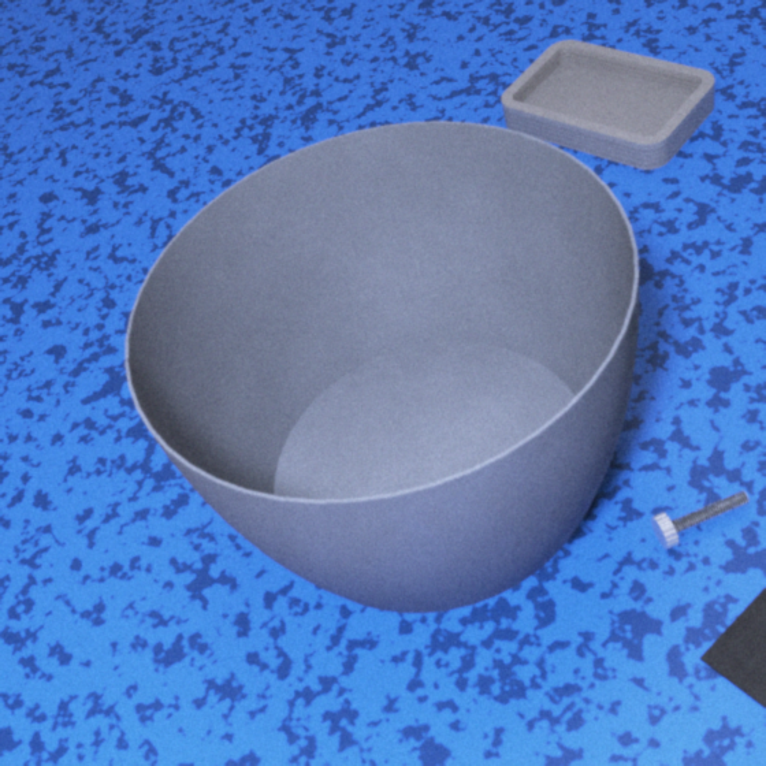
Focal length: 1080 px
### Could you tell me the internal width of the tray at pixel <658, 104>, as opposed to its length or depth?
About 1.9 in.

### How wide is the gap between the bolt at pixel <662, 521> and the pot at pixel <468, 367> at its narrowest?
About 0.8 in.

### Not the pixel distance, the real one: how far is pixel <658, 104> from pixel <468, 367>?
About 7.1 in.

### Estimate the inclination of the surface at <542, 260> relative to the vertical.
About 11 deg.

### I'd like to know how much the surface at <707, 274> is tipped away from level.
About 0 deg.

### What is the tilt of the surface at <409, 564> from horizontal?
About 82 deg.

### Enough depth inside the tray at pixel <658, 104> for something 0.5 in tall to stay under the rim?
Nope.

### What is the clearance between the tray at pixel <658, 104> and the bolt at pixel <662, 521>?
About 7.3 in.

